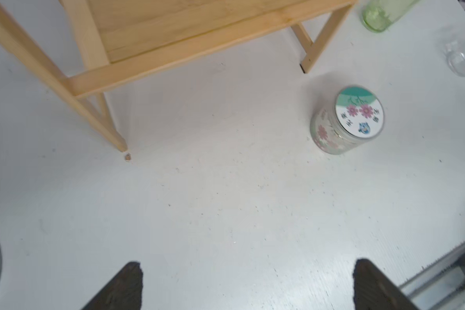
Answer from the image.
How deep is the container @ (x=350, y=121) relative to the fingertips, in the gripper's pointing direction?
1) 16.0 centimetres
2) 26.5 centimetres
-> 2
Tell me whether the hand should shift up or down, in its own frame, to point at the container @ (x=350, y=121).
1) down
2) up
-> 1
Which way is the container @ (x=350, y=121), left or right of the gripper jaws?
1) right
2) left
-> 1
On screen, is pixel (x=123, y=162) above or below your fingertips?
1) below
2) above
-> 2
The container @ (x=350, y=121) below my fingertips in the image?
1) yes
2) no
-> 2
